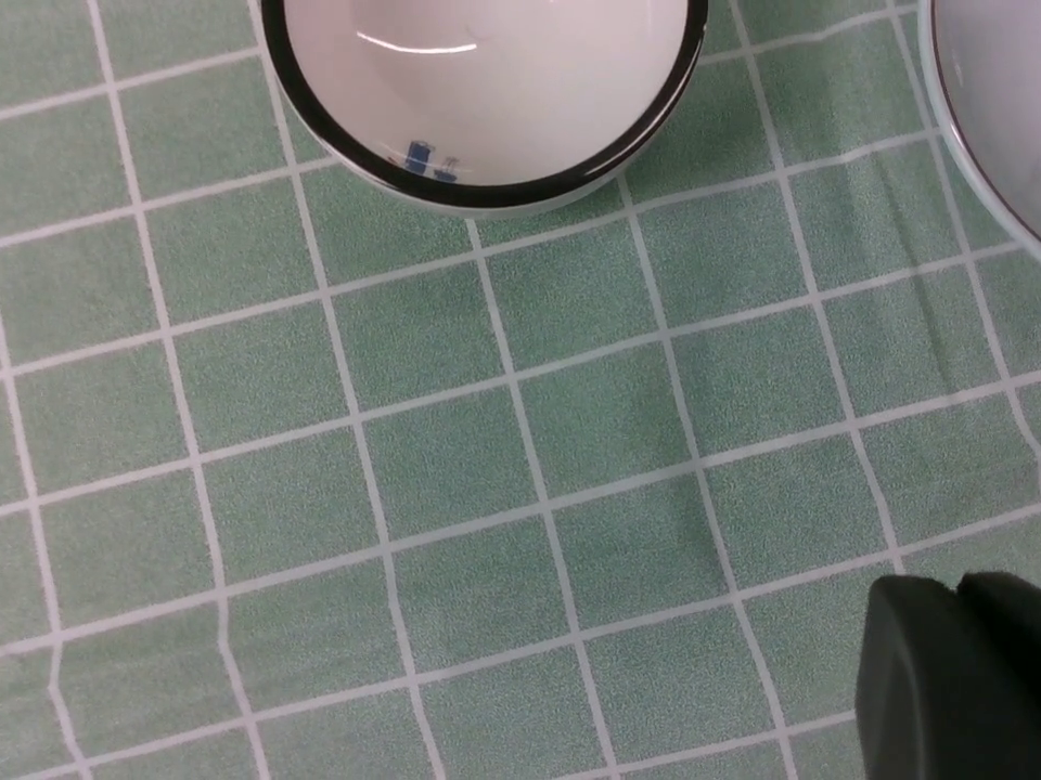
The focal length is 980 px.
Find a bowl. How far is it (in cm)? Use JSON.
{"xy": [485, 104], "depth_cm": 27.6}
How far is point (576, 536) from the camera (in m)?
0.288
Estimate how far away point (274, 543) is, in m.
0.286
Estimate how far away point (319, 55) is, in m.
0.254
